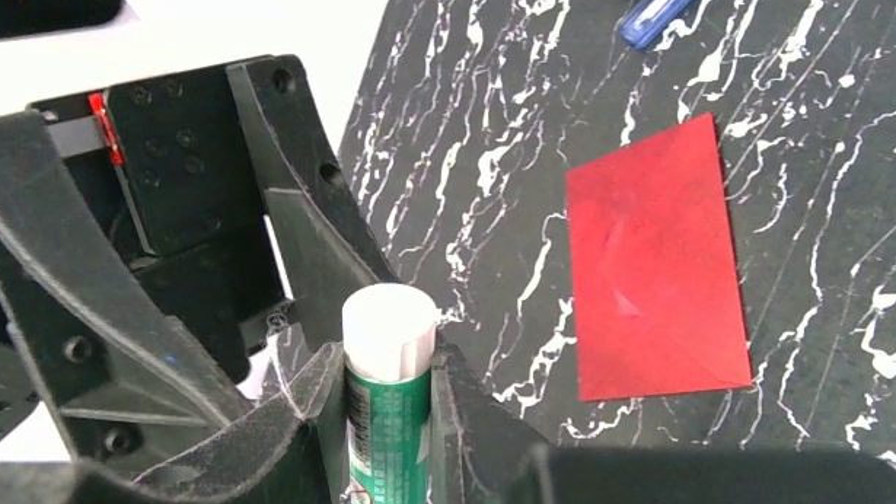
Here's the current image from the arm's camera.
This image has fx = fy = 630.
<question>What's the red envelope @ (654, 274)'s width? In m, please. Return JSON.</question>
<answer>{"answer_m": 0.105}</answer>
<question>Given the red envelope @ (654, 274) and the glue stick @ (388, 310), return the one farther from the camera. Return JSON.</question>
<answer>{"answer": "red envelope"}</answer>
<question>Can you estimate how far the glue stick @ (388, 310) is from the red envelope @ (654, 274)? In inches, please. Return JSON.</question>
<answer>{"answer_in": 11.8}</answer>
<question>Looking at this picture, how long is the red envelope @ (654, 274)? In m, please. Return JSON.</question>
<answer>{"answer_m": 0.164}</answer>
